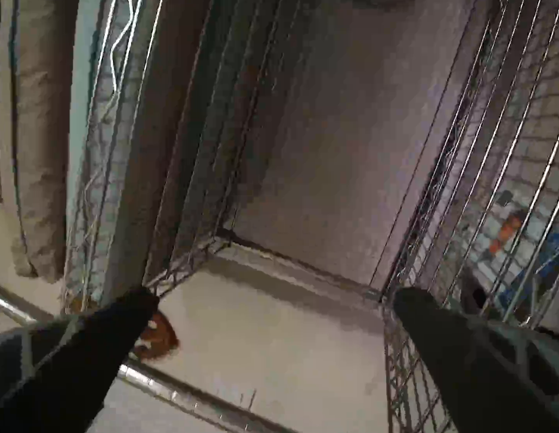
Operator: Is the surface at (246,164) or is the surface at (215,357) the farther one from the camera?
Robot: surface at (215,357)
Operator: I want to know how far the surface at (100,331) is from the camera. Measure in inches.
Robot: 3.5
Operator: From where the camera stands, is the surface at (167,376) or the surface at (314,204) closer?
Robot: surface at (167,376)
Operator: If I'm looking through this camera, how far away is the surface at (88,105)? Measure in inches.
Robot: 14.2
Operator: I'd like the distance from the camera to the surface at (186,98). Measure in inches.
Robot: 17.4
